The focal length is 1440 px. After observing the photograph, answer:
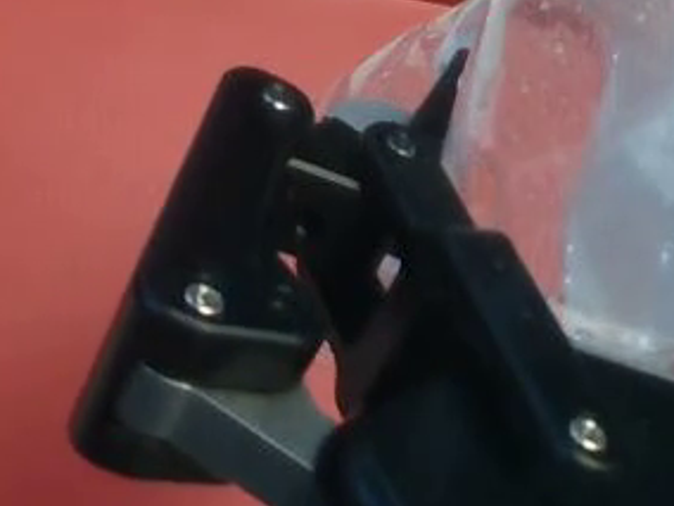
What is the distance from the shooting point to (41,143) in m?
0.419

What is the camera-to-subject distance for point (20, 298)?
16.10 inches

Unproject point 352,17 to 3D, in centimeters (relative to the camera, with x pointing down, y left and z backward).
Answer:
(-7.3, -0.5, -45.7)

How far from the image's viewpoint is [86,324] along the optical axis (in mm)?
413

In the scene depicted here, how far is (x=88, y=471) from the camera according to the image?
40.5cm

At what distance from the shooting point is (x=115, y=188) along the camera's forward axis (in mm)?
423

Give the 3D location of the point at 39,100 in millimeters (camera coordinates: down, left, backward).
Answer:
(-43, 86, -421)

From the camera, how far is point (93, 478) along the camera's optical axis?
0.405m

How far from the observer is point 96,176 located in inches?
16.63

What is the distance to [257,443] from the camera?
6.21 inches

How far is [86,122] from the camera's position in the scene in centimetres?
42.5

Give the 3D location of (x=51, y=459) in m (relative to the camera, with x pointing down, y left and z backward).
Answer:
(0.058, 0.080, -0.403)
